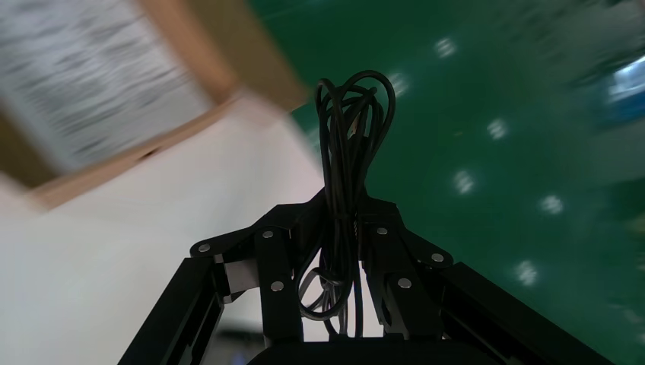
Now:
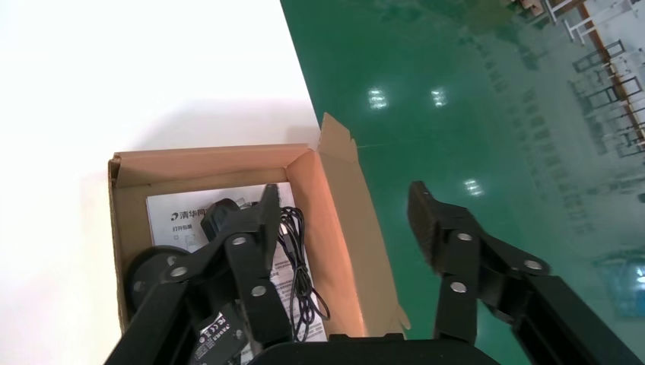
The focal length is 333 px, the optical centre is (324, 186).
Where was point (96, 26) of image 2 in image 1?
out of view
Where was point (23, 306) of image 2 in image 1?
out of view
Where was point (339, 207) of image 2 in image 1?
out of view
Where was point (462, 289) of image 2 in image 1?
on the gripper
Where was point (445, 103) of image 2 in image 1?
out of view
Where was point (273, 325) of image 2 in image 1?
on the gripper
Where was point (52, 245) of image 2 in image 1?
out of view
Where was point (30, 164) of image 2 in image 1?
out of view
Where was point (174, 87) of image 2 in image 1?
out of view
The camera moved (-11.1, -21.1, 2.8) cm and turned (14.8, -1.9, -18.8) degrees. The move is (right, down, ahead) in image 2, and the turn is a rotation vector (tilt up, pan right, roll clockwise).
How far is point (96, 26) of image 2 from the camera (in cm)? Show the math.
Same point in image 1: out of view, so can't triangulate
Depth ~ 29.5 cm
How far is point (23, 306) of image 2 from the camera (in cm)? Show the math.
Same point in image 1: out of view, so can't triangulate
Depth ~ 22.1 cm
